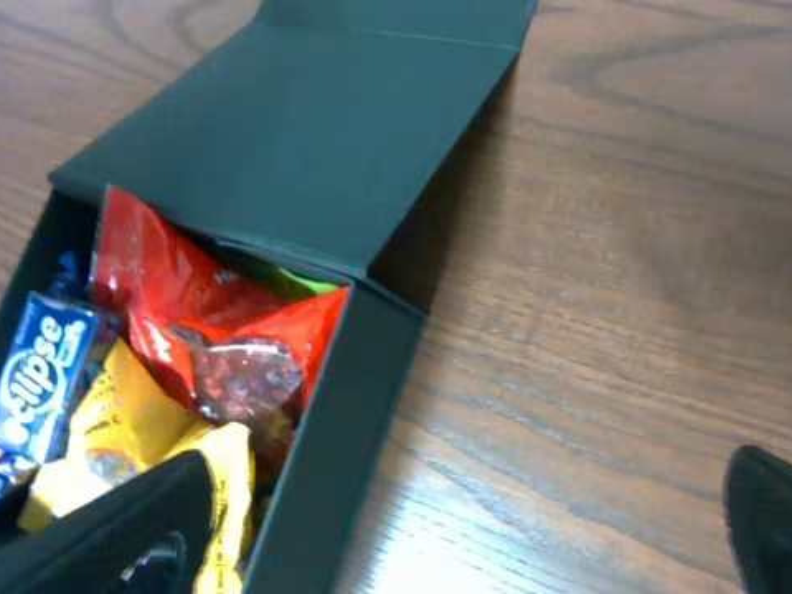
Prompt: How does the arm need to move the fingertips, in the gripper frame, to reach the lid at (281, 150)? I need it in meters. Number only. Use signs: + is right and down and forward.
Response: [-0.095, -0.024, 0.209]

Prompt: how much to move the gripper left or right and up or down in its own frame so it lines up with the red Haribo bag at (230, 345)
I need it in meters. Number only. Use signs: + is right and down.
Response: [-0.105, 0.049]

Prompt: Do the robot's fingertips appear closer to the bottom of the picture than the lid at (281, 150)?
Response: yes

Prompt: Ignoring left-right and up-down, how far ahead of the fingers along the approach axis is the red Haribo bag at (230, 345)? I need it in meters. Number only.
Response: 0.135

